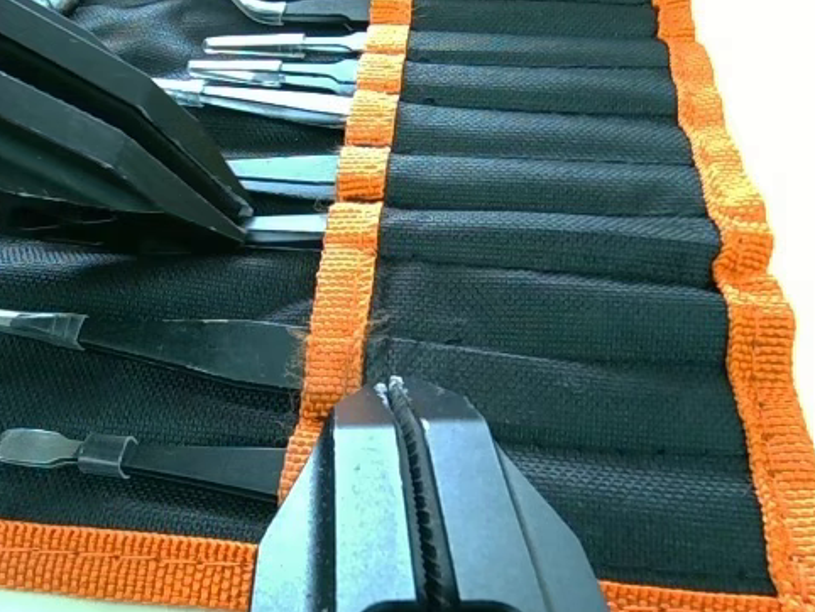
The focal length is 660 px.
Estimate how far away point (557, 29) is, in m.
0.149
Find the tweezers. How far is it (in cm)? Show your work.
Location: (335, 75)
Endpoints: (200, 77), (355, 77)
Size in pixels = 355 - 200 = 155 px
Physical size ≈ 3.4 cm
Depth = focal length × physical size / size in pixels = 660 × 3.4 / 155 = 14.5 cm
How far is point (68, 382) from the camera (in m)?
0.119
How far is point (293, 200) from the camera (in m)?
0.129
